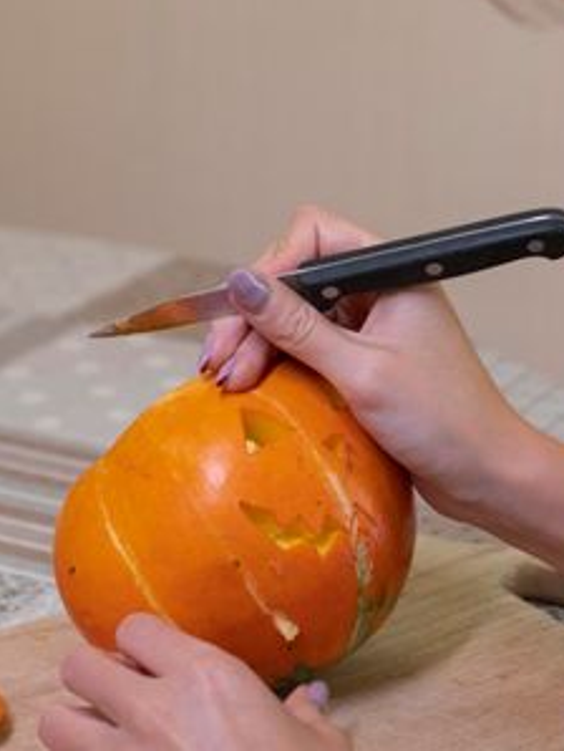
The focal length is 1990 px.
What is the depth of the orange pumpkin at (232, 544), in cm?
102.4
